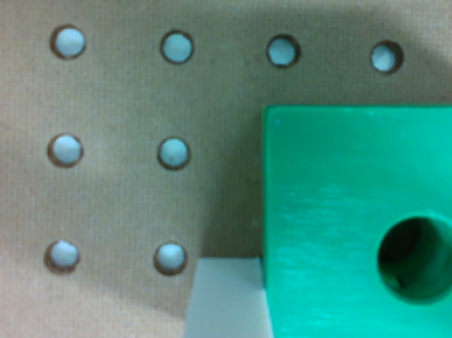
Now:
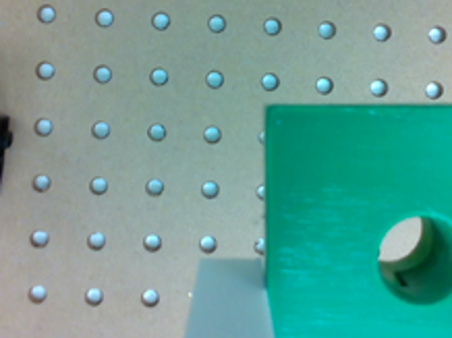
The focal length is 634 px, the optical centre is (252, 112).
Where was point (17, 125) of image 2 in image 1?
out of view
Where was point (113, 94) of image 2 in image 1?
out of view
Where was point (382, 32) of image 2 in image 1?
out of view
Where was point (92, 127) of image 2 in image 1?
out of view
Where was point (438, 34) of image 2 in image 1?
out of view
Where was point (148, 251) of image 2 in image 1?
out of view
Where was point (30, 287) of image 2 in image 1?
out of view
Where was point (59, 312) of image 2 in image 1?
out of view
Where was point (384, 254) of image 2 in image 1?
on the gripper
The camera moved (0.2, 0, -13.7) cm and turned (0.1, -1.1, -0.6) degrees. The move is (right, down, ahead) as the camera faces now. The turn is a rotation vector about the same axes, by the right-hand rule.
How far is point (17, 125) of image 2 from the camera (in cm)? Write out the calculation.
Same point in image 1: out of view, so can't triangulate
Depth by eye ≈ 28.3 cm
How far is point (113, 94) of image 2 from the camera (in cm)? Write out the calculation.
Same point in image 1: out of view, so can't triangulate
Depth by eye ≈ 28.4 cm
